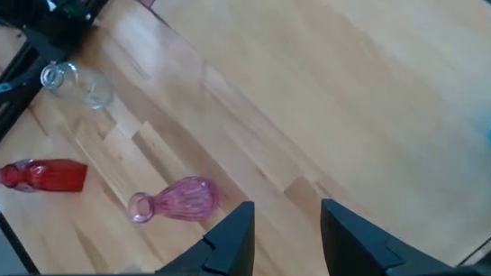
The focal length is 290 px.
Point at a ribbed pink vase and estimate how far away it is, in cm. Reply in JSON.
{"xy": [186, 202], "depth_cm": 38.7}
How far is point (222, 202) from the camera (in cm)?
45.7
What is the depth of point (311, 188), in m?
0.421
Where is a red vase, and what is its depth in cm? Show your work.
Position in the image: (50, 175)
Edge pixels: (29, 160), (29, 191)
Size in pixels = 191 − 160 = 31 px
Real size ≈ 5.2 cm
Depth = focal length × real size ÷ size in pixels = 290 × 5.2 ÷ 31 = 48.6 cm
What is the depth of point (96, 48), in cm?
53.2
